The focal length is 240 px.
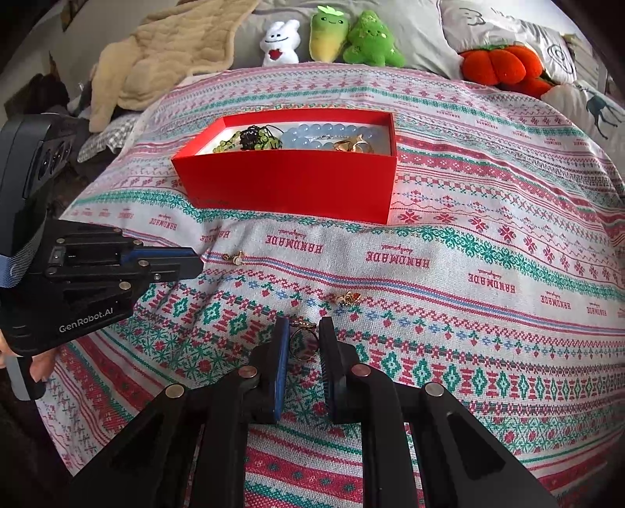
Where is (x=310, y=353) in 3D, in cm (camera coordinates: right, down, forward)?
(0.2, 4.7, 12.1)

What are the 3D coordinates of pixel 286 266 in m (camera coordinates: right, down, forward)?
(-0.013, 0.001, 0.161)

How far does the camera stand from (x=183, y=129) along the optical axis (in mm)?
349

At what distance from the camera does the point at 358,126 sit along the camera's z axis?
0.192 metres

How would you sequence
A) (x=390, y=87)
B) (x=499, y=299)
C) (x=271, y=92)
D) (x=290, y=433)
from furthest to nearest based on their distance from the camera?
(x=271, y=92)
(x=390, y=87)
(x=499, y=299)
(x=290, y=433)

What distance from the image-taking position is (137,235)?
0.201 m

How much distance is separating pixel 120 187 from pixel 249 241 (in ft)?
0.783

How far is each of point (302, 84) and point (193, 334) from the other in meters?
0.459

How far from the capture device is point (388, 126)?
0.609ft

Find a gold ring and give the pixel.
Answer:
(304, 339)

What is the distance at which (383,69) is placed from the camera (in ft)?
1.120

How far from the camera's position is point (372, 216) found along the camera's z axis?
171 millimetres

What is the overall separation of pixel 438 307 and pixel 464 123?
13.03 inches

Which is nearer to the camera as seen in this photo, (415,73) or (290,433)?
(290,433)

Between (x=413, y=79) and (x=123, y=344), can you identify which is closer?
(x=123, y=344)

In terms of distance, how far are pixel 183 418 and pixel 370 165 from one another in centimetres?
15.7

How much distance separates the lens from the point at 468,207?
0.560 ft

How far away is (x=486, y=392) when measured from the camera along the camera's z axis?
90mm
